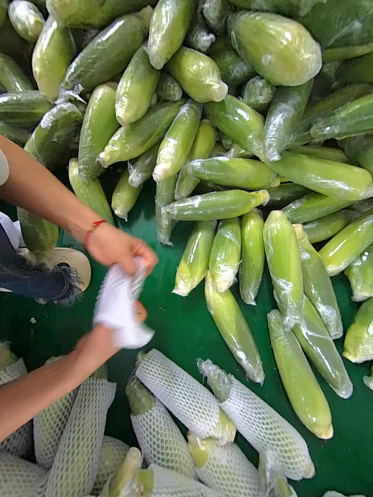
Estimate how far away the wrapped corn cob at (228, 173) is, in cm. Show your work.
Edge pixels: (187, 167), (279, 178)
Real size ~ 21.3 cm
Size in pixels = sqrt((279 - 187)**2 + (178 - 167)**2) = 93 px
Focal length ~ 170 px
Distance = focal length * real size / size in pixels = 170 * 21.3 / 93 = 38.9 cm
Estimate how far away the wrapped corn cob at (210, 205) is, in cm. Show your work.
Edge pixels: (163, 211), (269, 198)
Real size ~ 25.2 cm
Size in pixels = sqrt((269 - 163)**2 + (211 - 198)**2) = 107 px
Distance = focal length * real size / size in pixels = 170 * 25.2 / 107 = 40.0 cm
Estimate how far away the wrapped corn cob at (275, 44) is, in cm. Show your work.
Edge pixels: (237, 12), (307, 82)
Real size ~ 16.7 cm
Size in pixels = sqrt((307 - 237)**2 + (82 - 12)**2) = 99 px
Distance = focal length * real size / size in pixels = 170 * 16.7 / 99 = 28.7 cm
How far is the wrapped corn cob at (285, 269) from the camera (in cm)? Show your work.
Edge pixels: (273, 210), (294, 324)
Real size ~ 25.0 cm
Size in pixels = sqrt((294 - 273)**2 + (324 - 210)**2) = 116 px
Distance = focal length * real size / size in pixels = 170 * 25.0 / 116 = 36.6 cm
